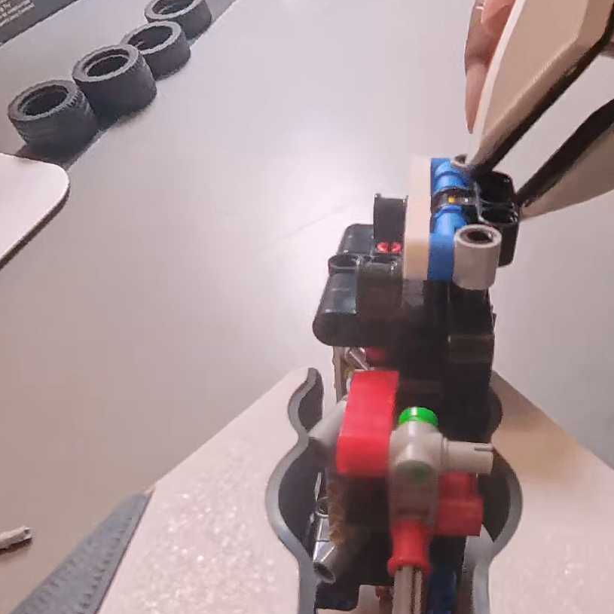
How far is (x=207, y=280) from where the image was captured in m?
0.303

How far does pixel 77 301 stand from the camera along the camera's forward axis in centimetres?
31.5

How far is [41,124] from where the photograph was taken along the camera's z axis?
39.8 cm

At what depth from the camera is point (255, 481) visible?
0.313ft

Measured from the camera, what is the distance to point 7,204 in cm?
38.1

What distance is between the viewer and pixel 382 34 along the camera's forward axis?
421 millimetres
